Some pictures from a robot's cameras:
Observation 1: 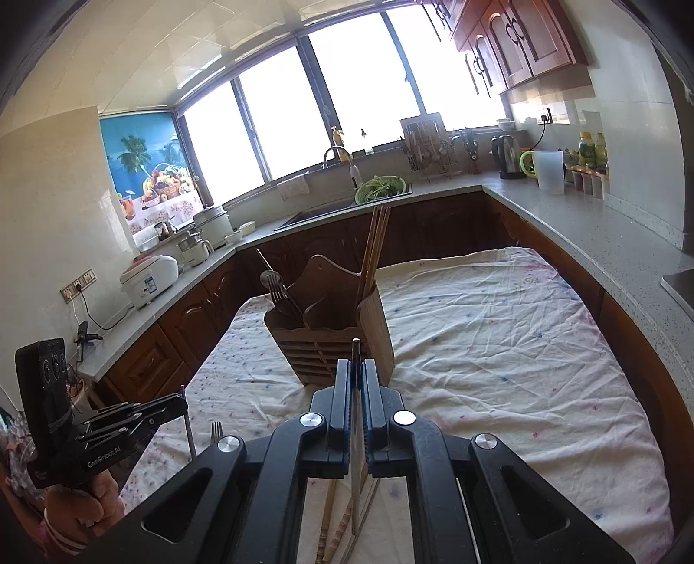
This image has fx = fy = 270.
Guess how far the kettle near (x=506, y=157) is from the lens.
101.7 cm.
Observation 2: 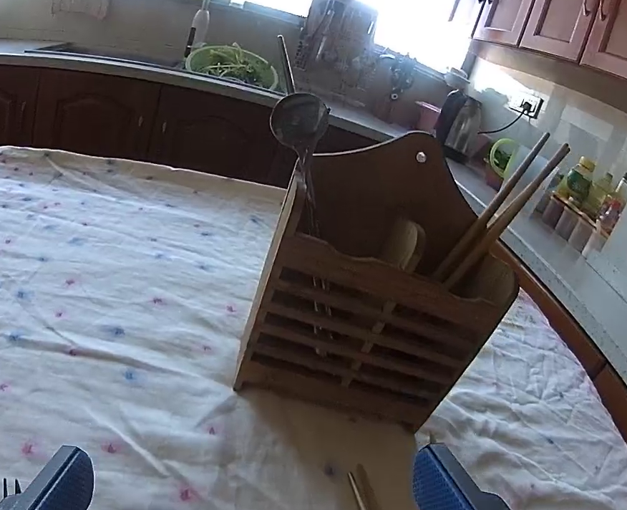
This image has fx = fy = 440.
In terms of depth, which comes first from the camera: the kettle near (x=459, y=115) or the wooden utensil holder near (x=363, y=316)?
The wooden utensil holder.
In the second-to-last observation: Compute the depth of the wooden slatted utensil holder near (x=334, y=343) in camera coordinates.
33.2 cm.
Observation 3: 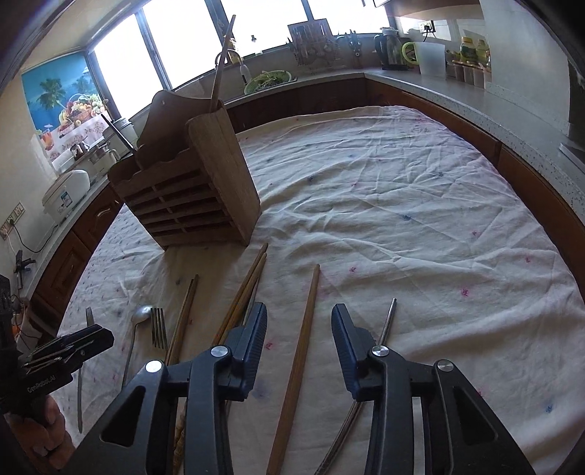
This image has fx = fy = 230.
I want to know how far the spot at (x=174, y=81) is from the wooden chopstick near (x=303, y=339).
224.5 cm.
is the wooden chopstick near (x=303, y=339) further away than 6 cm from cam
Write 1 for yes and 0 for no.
1
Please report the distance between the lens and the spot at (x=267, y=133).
43.2 cm.
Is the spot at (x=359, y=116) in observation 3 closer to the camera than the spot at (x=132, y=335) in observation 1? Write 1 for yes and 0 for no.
1
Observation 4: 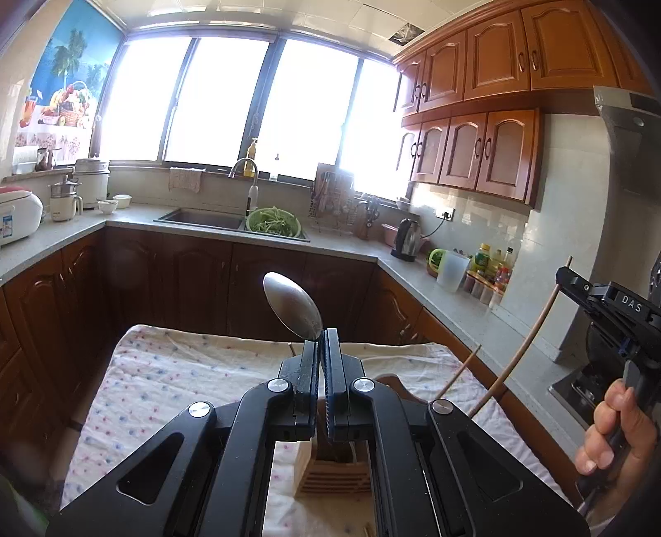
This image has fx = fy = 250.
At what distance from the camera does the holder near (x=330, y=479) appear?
20.5 cm.
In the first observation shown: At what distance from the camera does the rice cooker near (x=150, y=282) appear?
109.2 cm.
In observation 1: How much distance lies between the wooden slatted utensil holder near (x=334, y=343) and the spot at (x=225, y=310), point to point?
126.3 cm.
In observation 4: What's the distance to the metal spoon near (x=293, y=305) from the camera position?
12.1 cm.
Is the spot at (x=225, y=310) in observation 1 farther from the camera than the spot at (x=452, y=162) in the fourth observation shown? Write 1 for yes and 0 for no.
1
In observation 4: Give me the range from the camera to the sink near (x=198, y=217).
139.8 cm.
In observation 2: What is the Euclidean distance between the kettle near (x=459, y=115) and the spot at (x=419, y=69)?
46.8 cm.
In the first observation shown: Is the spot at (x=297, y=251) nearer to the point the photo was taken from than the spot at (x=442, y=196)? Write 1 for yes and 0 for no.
0
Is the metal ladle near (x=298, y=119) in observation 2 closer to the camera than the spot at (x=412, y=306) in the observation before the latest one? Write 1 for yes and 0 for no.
0
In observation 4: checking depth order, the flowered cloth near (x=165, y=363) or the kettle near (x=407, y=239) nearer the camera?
The flowered cloth.
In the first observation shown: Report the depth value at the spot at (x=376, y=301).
33.7 cm.
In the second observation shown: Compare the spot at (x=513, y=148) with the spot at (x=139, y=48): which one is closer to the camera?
The spot at (x=513, y=148).
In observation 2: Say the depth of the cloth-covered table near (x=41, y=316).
26.2 cm.
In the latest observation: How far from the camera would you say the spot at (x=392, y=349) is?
57.8 cm.
